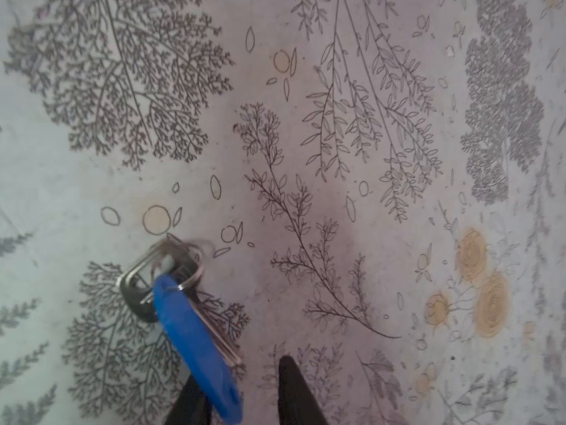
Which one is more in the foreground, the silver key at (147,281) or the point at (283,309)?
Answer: The silver key at (147,281).
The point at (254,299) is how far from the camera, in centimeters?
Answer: Approx. 10.6 cm.
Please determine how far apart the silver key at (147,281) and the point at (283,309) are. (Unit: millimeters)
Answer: Approx. 54 mm.
